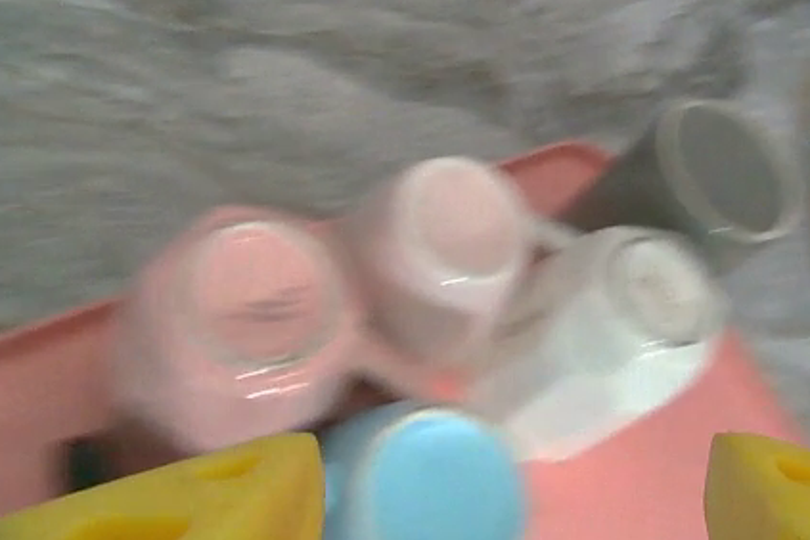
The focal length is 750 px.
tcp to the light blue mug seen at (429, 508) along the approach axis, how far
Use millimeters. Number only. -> 89
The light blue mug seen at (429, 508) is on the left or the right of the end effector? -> left
